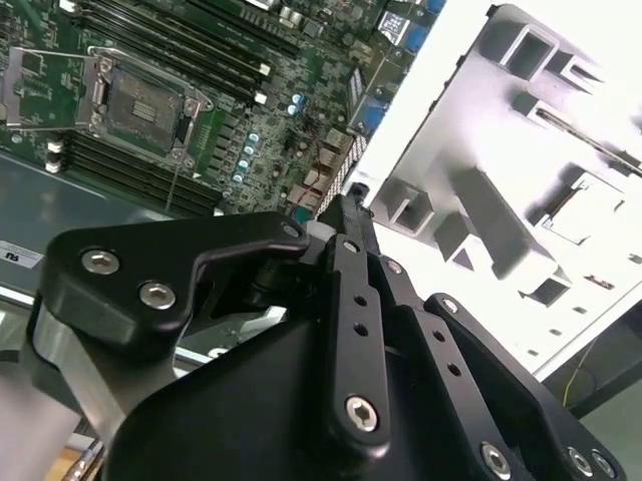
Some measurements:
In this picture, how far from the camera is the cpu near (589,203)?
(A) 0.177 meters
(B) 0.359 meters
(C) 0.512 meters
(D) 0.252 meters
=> B
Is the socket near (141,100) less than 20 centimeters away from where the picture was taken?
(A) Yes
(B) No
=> B
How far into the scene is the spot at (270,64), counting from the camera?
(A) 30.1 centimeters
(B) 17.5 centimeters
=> A
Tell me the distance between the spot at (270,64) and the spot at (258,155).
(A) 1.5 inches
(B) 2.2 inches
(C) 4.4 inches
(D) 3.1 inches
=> D
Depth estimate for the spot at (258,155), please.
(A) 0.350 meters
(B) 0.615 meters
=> A
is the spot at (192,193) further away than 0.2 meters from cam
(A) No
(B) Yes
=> B
